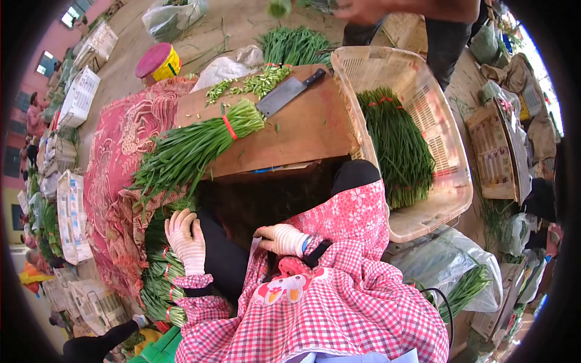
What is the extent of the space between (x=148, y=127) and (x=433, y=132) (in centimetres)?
128.9

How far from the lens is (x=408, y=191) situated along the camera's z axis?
0.754 metres

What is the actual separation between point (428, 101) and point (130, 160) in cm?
130.5

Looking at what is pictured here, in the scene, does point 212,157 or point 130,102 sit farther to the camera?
point 130,102

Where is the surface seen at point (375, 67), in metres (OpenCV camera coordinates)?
(0.392, -0.509, 0.622)

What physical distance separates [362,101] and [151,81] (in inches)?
52.17

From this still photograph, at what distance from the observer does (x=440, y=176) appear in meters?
0.634

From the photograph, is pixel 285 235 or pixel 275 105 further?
pixel 275 105

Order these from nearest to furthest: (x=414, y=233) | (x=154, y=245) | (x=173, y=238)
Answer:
(x=173, y=238) < (x=414, y=233) < (x=154, y=245)

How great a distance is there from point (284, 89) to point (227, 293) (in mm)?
654

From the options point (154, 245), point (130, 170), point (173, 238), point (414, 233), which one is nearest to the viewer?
point (173, 238)

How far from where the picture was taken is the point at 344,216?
40.4 centimetres

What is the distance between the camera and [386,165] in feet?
2.272

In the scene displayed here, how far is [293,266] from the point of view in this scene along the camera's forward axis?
406 millimetres

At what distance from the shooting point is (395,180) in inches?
27.93

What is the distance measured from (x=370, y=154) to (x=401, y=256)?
14.41 inches

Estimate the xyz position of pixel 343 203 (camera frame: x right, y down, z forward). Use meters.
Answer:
(0.133, 0.045, 0.407)

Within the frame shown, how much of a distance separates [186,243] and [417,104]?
1.056 metres

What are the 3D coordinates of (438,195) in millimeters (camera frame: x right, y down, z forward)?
(734, 59, 664)

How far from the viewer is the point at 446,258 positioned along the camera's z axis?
0.384 meters

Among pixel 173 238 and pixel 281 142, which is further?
pixel 281 142

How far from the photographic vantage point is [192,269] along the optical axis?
0.362 meters

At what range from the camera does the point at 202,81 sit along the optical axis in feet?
2.567
